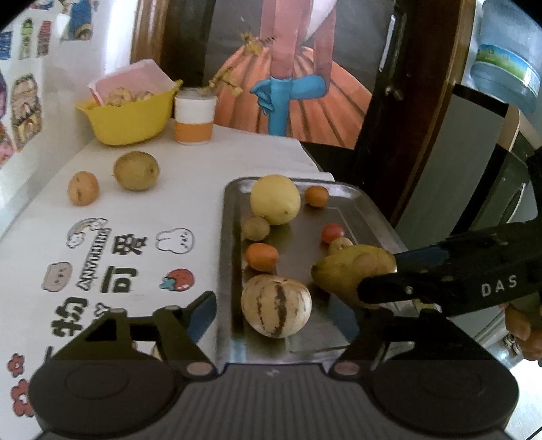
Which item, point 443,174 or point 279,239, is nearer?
point 279,239

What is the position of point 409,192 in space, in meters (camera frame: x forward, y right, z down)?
(0.798, 0.488, -0.155)

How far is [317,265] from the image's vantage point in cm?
20.8

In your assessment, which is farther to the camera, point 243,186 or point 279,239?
point 243,186

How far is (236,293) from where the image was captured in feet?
0.651

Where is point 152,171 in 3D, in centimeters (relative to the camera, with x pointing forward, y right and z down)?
(28.8, -15.3, -8.3)

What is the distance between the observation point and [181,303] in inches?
7.44

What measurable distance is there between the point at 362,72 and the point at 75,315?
0.976 m

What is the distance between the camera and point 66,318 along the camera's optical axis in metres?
0.144

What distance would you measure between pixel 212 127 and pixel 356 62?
60.7 centimetres

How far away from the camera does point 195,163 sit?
0.385 m

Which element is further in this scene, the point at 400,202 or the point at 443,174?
the point at 400,202

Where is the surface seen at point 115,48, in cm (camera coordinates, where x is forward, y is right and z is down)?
(37.1, -36.5, -43.3)

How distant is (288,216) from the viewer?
10.58 inches

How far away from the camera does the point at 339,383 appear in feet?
0.169

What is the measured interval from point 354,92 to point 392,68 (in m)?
0.200

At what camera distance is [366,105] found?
79.7cm

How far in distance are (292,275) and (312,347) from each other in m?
0.075

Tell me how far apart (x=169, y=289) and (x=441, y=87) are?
91.1 cm

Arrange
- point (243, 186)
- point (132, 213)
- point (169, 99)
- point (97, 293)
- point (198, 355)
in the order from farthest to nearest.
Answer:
point (169, 99) > point (243, 186) > point (132, 213) > point (97, 293) > point (198, 355)

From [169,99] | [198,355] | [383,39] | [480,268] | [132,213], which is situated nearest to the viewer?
[198,355]

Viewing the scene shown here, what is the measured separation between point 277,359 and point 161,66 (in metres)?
0.628

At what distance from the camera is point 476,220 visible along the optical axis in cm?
53.6
